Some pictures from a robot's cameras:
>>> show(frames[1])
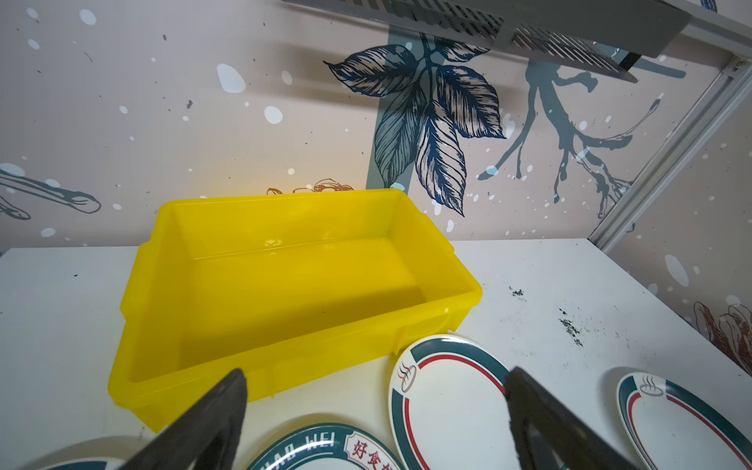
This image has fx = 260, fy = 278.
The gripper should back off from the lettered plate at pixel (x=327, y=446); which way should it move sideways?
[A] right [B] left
[A] right
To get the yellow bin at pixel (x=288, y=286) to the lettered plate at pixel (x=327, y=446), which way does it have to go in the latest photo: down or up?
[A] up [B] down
[B] down
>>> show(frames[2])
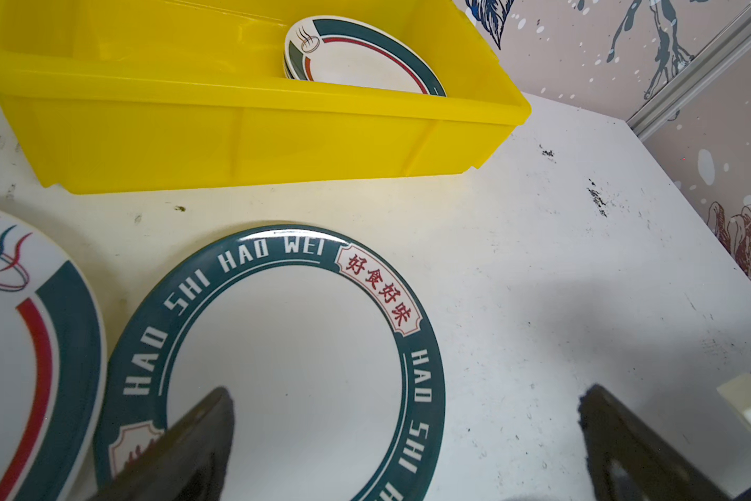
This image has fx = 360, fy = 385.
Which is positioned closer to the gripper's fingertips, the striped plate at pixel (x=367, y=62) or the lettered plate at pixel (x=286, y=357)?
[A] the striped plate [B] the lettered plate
[B] the lettered plate
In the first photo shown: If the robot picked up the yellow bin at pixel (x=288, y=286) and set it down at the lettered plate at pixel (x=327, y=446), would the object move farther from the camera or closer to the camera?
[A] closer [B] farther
[A] closer
